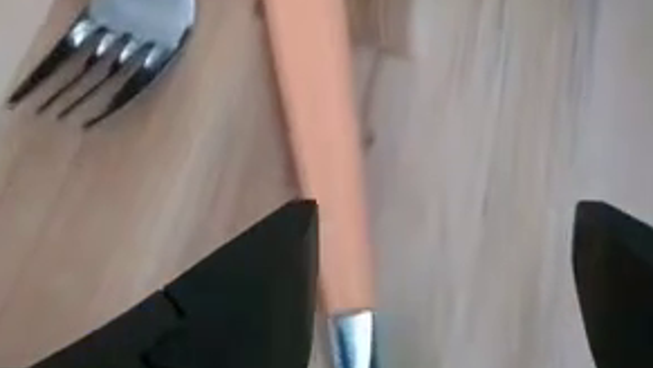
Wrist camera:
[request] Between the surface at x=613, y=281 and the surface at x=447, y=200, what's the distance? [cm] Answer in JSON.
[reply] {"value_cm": 7.6}
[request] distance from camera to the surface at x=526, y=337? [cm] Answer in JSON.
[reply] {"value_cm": 15.8}
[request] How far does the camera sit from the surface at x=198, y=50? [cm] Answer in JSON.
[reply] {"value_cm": 16.8}
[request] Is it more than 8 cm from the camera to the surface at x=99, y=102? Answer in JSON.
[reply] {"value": true}
